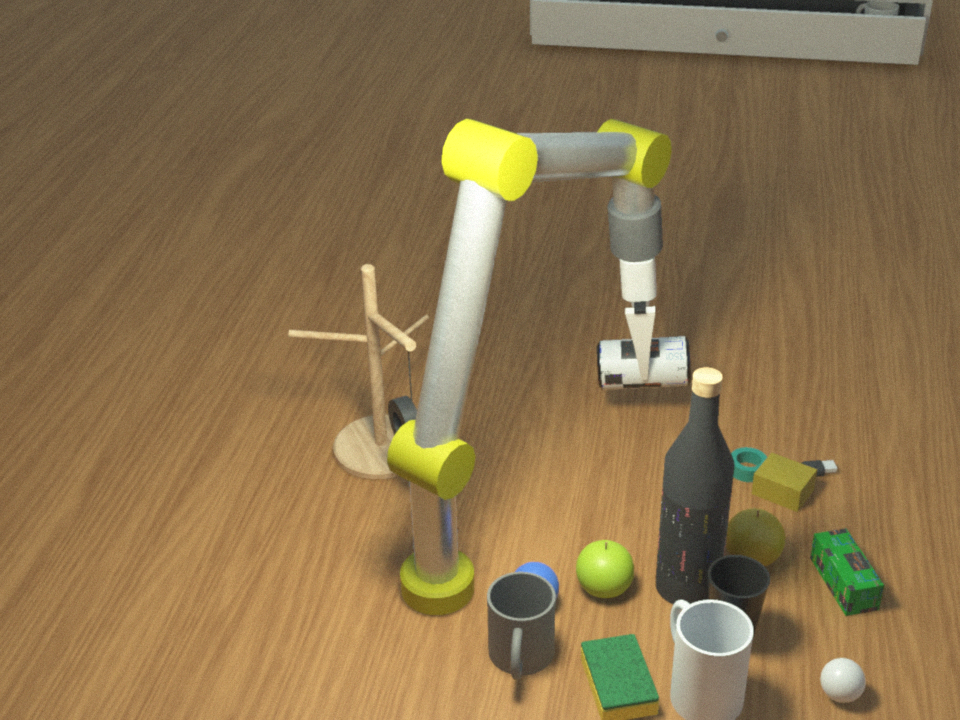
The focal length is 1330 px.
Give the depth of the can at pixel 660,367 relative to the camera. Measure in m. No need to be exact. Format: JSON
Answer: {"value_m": 1.7}
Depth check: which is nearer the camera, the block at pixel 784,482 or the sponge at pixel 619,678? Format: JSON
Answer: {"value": "sponge"}
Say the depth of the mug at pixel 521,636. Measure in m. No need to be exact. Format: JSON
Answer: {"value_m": 1.4}
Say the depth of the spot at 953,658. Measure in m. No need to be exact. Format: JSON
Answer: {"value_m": 1.5}
